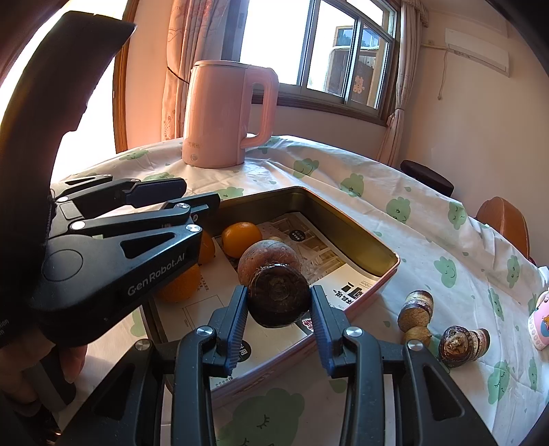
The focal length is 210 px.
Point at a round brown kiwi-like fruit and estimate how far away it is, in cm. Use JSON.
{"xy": [279, 294], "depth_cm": 10.9}
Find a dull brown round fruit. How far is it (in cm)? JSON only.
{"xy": [264, 253], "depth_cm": 14.9}
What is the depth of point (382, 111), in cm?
171.4
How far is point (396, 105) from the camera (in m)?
1.603
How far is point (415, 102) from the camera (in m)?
1.635
